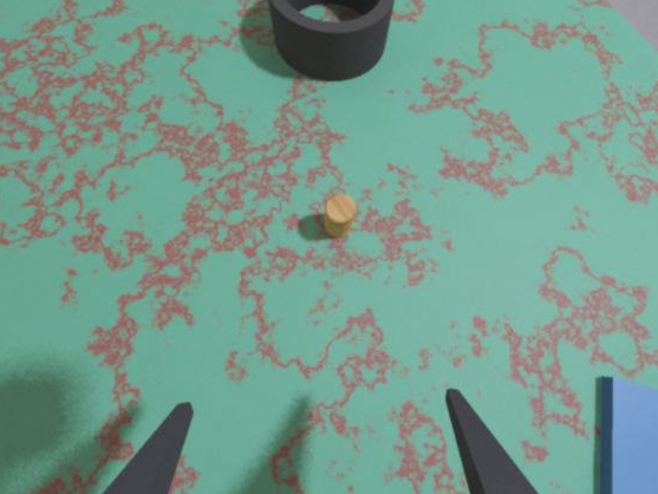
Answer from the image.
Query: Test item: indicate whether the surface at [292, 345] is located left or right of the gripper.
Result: Left.
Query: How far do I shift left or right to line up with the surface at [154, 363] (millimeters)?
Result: 104 mm to the left.
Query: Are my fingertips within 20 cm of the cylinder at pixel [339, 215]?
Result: Yep.
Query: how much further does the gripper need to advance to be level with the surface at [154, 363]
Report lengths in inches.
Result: 2.7 in.
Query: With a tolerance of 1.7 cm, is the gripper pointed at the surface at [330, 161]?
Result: Nope.
